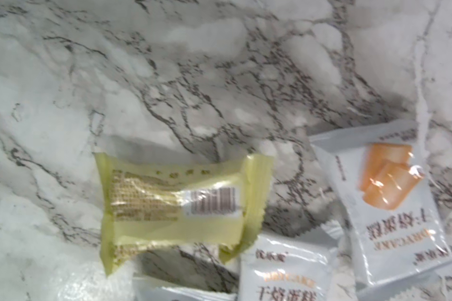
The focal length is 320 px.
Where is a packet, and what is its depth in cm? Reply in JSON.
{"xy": [170, 205], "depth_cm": 14.6}
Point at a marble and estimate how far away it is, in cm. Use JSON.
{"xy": [11, 14], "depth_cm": 14.9}
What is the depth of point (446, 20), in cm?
16.8
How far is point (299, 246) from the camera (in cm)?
16.0
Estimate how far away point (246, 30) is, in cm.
16.0
